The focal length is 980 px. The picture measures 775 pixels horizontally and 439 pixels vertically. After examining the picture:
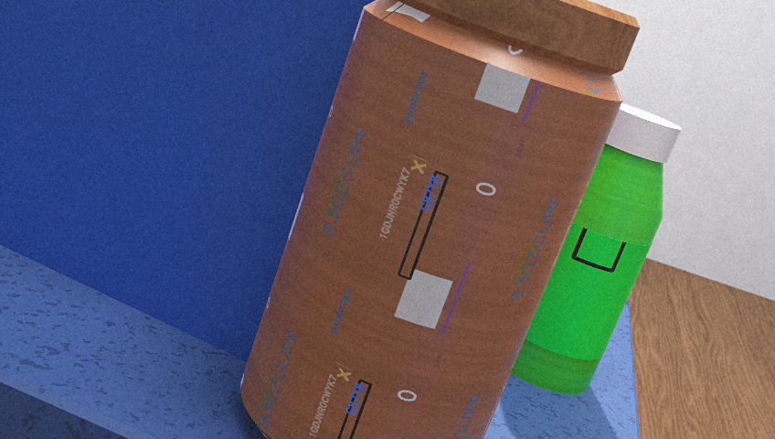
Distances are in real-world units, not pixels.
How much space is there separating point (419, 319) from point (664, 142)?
15.1 centimetres

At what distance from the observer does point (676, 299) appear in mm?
2978

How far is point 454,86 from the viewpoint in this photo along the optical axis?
0.22 metres

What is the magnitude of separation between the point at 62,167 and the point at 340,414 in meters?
0.13

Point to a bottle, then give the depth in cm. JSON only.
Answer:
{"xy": [599, 256], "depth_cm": 35.0}

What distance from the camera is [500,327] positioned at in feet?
0.81

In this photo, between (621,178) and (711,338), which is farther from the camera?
(711,338)

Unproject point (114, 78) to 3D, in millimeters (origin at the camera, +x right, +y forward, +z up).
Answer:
(-84, 302, 43)

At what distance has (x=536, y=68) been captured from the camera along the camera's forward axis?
223 millimetres

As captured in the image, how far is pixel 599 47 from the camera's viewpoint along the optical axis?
228mm

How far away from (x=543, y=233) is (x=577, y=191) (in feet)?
0.05

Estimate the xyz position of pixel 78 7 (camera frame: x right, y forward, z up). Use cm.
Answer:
(-9.5, 30.2, 6.5)

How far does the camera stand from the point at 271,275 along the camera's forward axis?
0.30 meters

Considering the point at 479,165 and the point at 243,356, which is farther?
the point at 243,356

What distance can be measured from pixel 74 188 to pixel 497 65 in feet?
0.52

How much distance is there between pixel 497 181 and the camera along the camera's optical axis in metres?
0.23

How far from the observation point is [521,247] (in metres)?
0.24
